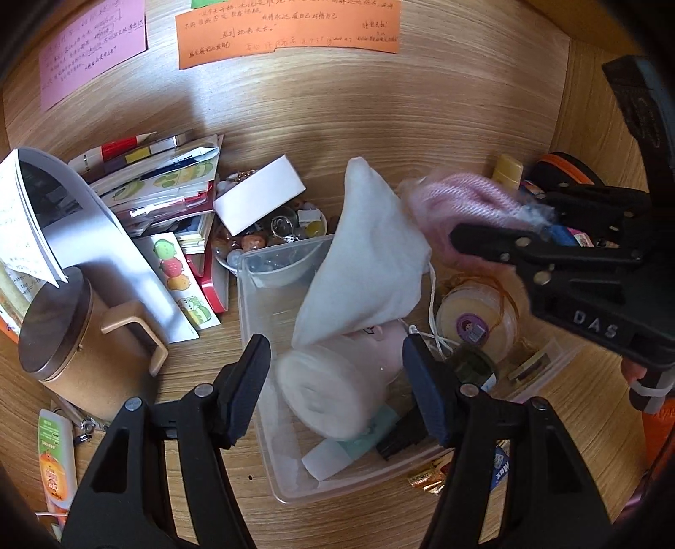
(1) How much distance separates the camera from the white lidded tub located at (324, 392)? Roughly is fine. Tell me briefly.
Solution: Looks like 123 millimetres.
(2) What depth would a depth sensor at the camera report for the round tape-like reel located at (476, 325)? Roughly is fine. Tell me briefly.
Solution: It's about 165 millimetres away.
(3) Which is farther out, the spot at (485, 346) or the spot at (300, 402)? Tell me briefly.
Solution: The spot at (485, 346), by depth.
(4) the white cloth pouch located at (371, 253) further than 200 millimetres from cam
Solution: nope
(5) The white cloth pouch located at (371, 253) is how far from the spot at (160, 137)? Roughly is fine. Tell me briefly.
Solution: Around 230 millimetres.
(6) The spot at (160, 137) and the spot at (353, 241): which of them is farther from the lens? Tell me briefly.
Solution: the spot at (160, 137)
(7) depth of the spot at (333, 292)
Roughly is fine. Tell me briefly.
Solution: I'd say 129 millimetres.
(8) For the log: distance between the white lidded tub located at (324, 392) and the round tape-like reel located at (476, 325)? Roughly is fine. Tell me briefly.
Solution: About 117 millimetres.
